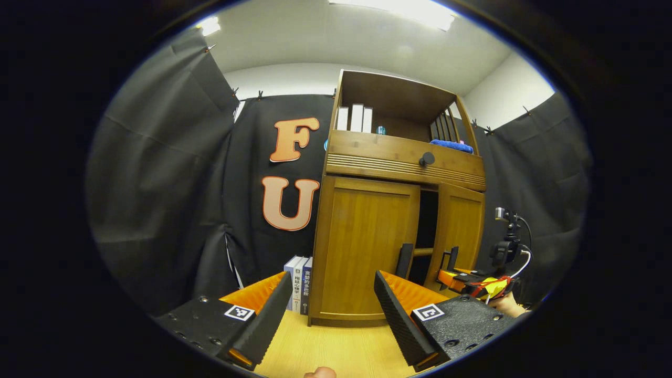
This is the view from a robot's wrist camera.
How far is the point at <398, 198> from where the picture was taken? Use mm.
about 433 millimetres
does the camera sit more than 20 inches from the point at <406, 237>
no
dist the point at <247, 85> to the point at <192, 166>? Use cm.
about 119.2 centimetres
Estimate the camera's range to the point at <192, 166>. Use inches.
about 21.9 inches
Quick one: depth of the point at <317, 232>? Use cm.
about 42.1 centimetres
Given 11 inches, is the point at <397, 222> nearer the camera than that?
no
